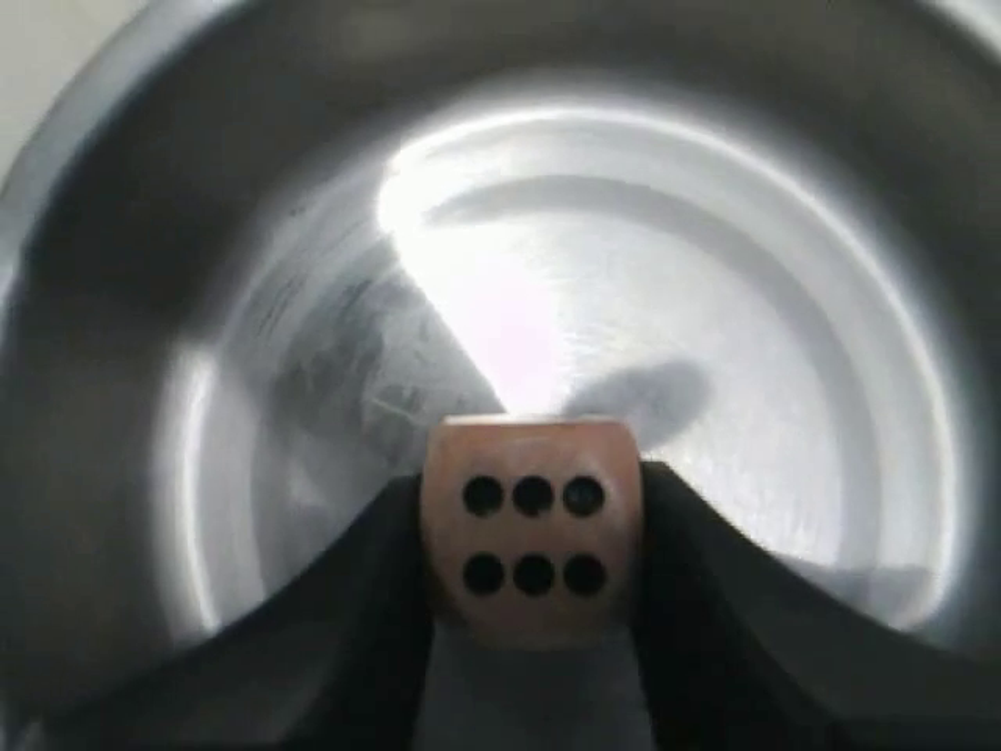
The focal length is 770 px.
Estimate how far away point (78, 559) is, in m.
0.130
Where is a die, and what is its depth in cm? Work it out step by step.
Position in the image: (529, 504)
Edge pixels: (531, 423), (531, 648)
Size in pixels = 648 - 423 = 225 px
Real size: about 3.1 cm
Distance = focal length * real size / size in pixels = 770 * 3.1 / 225 = 10.6 cm
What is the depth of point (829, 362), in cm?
13.9
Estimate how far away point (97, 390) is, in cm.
13.2
